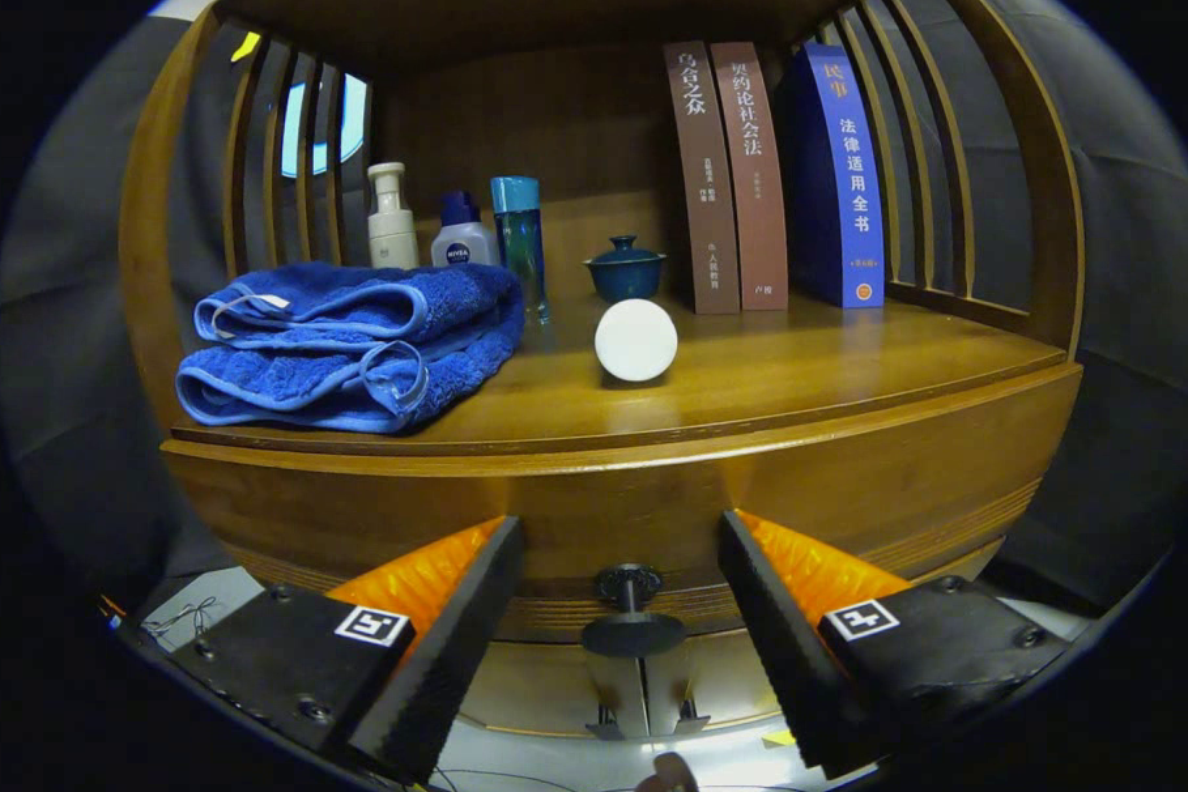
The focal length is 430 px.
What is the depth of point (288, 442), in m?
0.141
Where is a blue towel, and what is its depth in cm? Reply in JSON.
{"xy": [383, 330], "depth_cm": 16.5}
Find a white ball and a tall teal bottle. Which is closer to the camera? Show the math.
White ball: pixel (634, 330), depth ≈ 18.4 cm
Tall teal bottle: pixel (511, 188), depth ≈ 31.7 cm
Comparison: 18.4 < 31.7
Closer to the camera: white ball
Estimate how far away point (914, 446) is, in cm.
13.0
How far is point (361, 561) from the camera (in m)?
0.138
